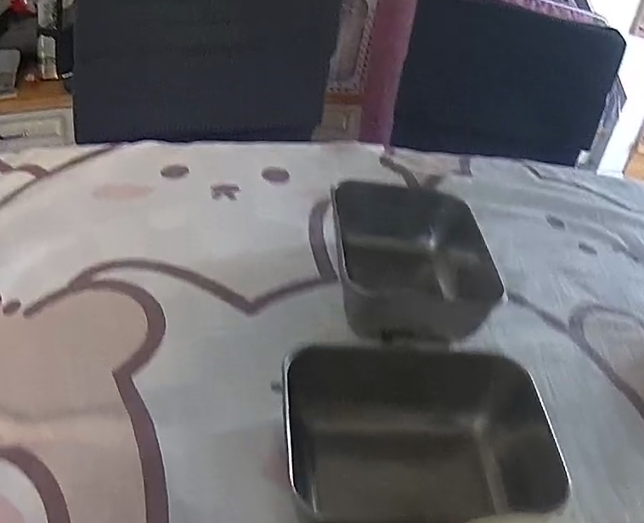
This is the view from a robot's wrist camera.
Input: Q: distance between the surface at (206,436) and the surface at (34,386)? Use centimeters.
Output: 11.0 centimeters
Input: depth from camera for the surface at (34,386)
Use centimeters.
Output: 33.7 centimeters
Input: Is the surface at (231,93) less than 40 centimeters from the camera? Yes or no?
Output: no
